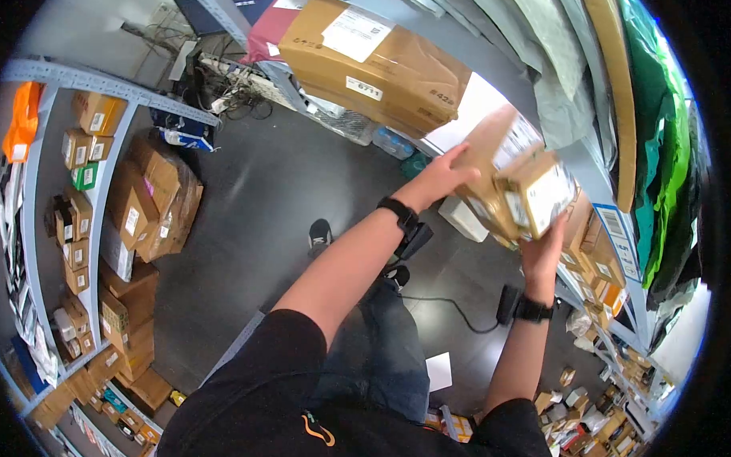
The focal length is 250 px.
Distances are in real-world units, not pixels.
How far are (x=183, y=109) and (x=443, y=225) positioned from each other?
4.001ft

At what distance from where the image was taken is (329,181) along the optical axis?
121.5 centimetres

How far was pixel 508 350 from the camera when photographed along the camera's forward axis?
1.105 ft

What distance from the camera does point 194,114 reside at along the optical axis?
0.777 m

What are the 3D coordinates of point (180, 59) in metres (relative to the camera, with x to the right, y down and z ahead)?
(-0.755, -0.727, 0.619)

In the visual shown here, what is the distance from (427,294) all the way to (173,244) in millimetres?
1298

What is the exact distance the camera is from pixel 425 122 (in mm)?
355

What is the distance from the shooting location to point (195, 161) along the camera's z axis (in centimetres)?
96.8

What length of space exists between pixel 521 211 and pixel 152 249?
1.394 meters

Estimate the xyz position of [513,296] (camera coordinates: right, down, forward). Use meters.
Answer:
(0.247, 0.110, 0.342)

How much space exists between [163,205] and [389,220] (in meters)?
1.062

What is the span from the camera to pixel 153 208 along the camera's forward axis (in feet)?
2.718

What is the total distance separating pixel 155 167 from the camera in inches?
30.59

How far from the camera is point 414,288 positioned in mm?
1164

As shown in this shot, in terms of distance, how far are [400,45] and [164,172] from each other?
1.073 metres

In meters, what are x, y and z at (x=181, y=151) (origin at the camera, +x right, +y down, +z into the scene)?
(-0.899, -0.391, 0.922)

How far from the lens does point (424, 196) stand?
1.209 ft
